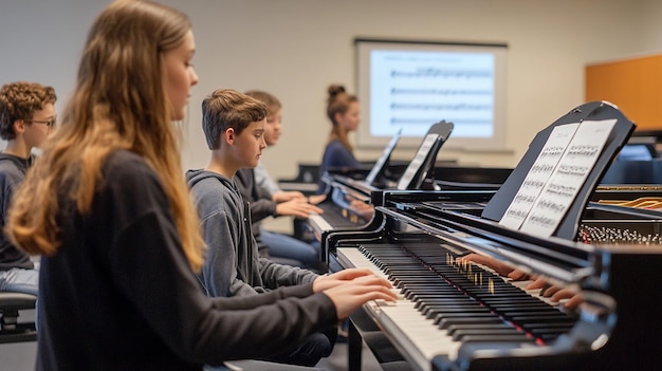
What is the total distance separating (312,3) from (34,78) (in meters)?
2.72

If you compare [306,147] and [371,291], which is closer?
[371,291]

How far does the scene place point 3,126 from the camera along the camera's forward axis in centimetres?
300

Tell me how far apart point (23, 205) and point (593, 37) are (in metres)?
6.91

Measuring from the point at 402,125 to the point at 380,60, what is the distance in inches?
27.1

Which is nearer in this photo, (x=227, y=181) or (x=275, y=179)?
(x=227, y=181)

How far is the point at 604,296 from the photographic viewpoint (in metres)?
1.09

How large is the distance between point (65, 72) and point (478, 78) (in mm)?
4065

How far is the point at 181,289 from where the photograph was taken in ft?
3.49

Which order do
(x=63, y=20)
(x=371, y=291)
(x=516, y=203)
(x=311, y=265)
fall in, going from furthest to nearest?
1. (x=63, y=20)
2. (x=311, y=265)
3. (x=516, y=203)
4. (x=371, y=291)

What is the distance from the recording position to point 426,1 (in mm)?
6602

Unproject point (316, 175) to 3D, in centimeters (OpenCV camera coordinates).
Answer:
(-13, -8, 568)

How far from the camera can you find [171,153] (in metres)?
1.17

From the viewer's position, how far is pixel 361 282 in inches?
53.1

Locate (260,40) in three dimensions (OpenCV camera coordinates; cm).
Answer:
(-69, -142, 632)

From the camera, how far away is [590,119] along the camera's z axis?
4.99 ft

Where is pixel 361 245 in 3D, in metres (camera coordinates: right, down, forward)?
(0.10, 0.21, 2.23)

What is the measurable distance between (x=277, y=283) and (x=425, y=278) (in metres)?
0.60

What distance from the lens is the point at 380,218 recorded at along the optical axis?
2361 millimetres

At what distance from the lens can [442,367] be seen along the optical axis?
1.08 metres

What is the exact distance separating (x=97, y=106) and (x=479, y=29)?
610 centimetres

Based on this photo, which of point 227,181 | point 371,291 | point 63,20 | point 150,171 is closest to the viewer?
point 150,171

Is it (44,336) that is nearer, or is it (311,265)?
(44,336)
